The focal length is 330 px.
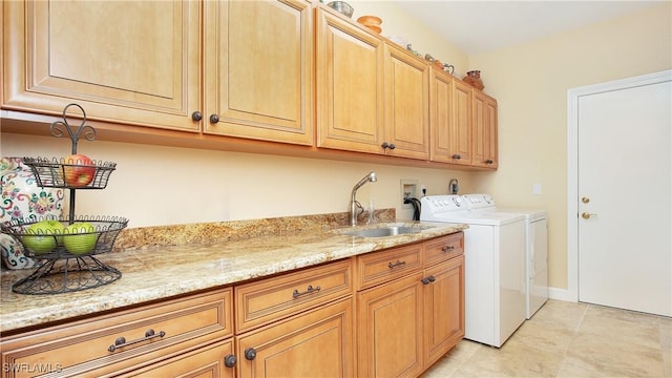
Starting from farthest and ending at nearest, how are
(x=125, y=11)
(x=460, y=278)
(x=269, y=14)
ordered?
1. (x=460, y=278)
2. (x=269, y=14)
3. (x=125, y=11)

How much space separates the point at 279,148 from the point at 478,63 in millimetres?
3221

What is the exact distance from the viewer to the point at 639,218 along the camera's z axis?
9.37 feet

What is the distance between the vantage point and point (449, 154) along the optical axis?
2.58m

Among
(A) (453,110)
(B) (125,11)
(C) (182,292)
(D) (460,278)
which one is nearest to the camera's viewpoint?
(C) (182,292)

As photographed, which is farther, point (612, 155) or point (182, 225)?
point (612, 155)

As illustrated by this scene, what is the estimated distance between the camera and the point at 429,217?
2525mm

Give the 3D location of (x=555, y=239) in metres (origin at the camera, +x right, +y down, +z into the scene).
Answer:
(2.23, 0.52, 3.30)

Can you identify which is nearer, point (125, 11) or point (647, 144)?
point (125, 11)

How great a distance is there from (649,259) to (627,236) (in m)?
0.24

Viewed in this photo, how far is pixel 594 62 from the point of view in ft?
10.1

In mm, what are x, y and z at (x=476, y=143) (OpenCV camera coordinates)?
(1308, -426, 3045)

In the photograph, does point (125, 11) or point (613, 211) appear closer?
point (125, 11)

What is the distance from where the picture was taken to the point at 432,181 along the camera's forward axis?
3113 mm

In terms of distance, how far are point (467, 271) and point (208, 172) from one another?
1868 millimetres

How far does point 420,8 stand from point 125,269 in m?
2.89

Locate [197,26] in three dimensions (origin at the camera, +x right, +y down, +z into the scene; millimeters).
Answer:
(-497, -584, 1175)

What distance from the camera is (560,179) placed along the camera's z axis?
10.7 ft

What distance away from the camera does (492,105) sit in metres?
3.45

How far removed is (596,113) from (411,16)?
1.97m

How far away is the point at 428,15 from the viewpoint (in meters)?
2.90

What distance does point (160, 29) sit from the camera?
1.10 meters

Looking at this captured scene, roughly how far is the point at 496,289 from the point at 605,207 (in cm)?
169
